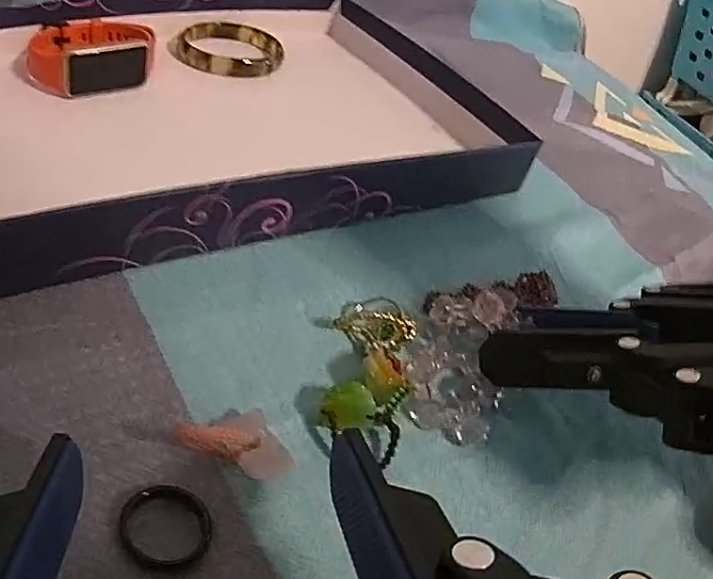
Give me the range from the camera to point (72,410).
approximately 13.8 cm
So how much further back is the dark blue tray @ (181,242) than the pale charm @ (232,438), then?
approximately 3.5 cm
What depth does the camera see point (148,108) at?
approximately 24.7 cm
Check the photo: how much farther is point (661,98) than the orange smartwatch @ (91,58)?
approximately 61.7 cm
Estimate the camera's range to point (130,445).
approximately 13.7 cm
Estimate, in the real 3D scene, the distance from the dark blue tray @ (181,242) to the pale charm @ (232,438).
approximately 7.0 cm
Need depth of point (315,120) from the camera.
approximately 28.1 cm
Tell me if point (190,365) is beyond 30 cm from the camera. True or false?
false
